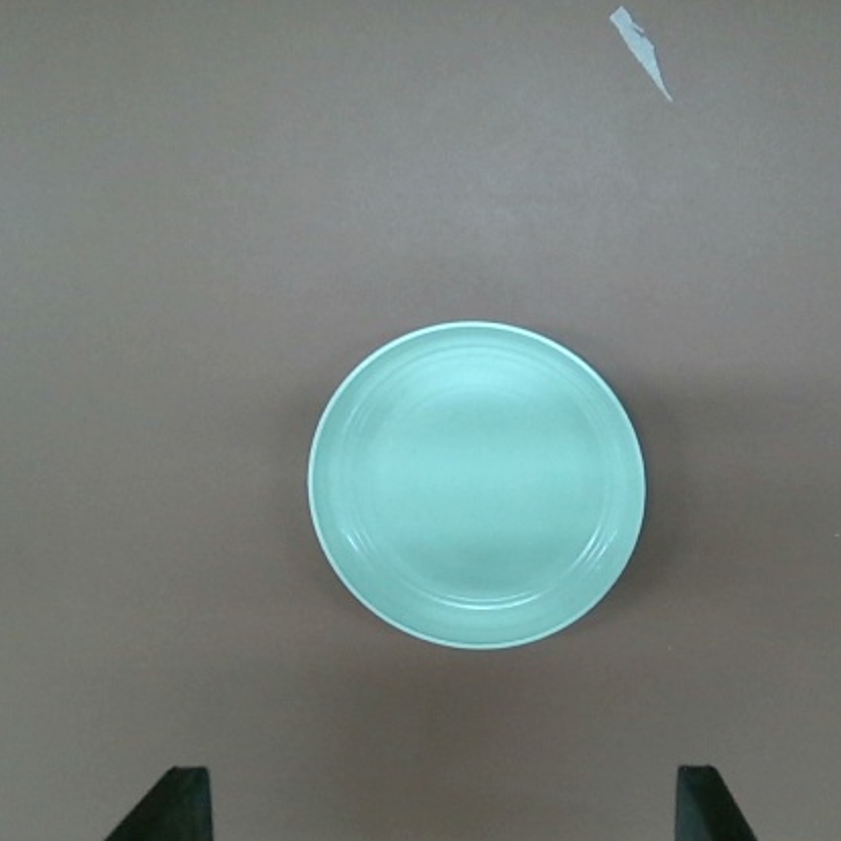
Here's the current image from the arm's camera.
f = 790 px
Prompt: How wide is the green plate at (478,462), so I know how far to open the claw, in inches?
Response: Around 7.7 inches across.

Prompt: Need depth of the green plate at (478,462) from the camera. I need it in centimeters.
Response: Looks like 47.7 centimeters.

